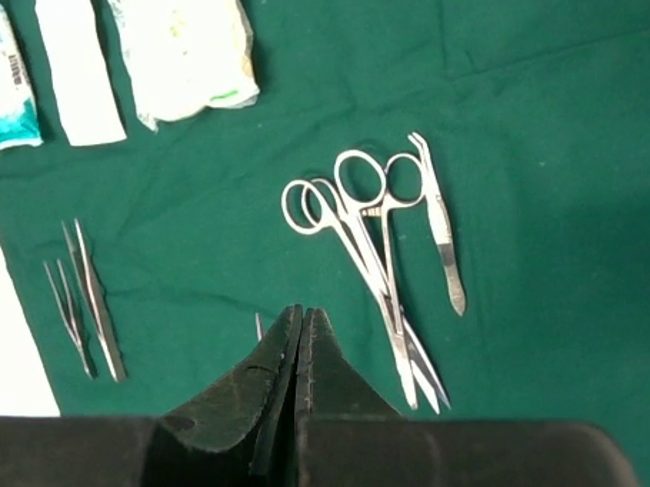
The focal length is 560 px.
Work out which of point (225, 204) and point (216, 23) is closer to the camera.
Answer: Point (216, 23) sits closer.
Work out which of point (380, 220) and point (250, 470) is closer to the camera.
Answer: Point (250, 470) sits closer.
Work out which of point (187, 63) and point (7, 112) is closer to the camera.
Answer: Point (187, 63) sits closer.
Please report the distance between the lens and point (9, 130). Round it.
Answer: 40cm or so.
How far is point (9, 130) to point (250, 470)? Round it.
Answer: About 42cm apart.
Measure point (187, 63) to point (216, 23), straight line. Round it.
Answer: About 3cm apart.
